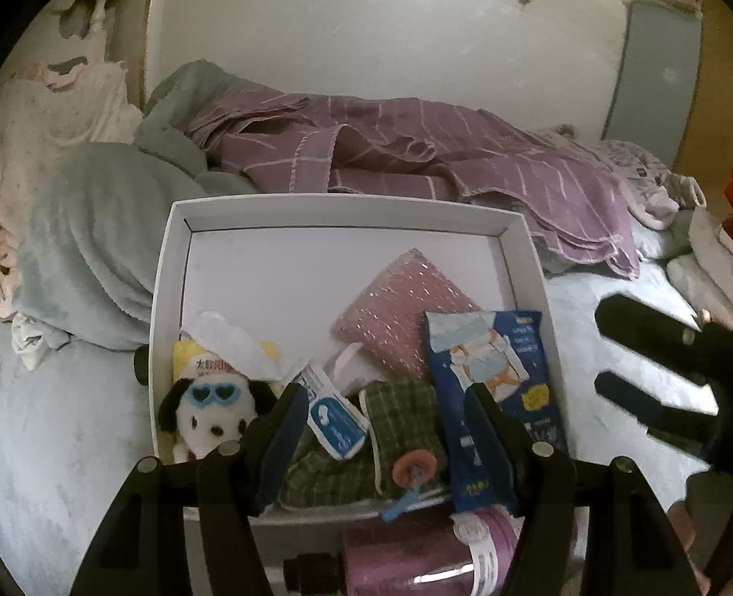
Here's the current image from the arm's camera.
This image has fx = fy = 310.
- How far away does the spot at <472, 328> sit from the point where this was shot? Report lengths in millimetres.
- That's 195 mm.
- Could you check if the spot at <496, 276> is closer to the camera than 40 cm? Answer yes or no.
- Yes.
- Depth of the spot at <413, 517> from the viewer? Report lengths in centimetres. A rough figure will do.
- The camera is 13 cm from the spot at <413, 517>.
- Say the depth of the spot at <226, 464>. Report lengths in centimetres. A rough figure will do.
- Roughly 7 cm.
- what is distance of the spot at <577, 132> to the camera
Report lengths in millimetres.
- That's 860 mm.
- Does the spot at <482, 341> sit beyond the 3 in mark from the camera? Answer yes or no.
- Yes.
